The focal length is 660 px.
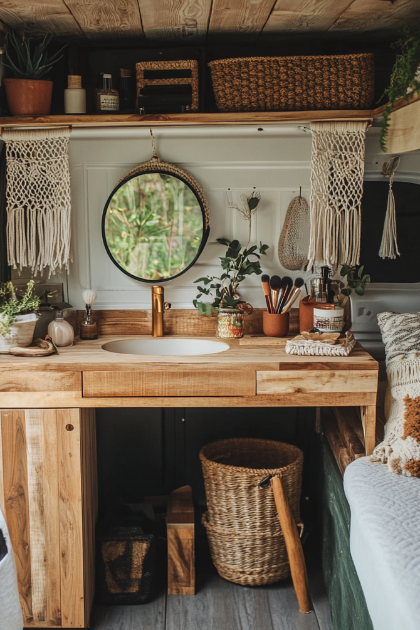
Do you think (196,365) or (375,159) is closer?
(196,365)

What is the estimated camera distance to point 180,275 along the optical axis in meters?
2.90

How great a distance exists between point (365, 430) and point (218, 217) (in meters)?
1.11

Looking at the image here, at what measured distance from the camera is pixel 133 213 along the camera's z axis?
9.38 ft

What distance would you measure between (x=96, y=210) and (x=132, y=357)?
78 centimetres

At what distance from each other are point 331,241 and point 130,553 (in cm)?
148

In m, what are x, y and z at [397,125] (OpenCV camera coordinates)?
(0.67, -0.68, 2.42)

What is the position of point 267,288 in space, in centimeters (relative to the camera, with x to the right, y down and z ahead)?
(24, -11, 274)

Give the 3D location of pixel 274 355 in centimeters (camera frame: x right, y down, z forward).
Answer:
(24, 15, 245)

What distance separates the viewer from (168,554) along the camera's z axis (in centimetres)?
260

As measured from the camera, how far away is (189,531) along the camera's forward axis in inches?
102

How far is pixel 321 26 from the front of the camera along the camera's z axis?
257 centimetres

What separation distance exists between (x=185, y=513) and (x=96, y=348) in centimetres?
75

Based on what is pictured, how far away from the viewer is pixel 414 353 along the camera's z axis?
7.53 feet

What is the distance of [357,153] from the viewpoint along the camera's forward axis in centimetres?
271

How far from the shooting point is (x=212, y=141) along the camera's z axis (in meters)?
2.83

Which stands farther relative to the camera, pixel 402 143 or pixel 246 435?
pixel 246 435

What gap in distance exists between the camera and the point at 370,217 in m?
2.86

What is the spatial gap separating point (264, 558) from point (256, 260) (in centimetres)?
124

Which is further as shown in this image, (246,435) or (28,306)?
(246,435)

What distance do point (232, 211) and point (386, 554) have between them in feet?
5.41
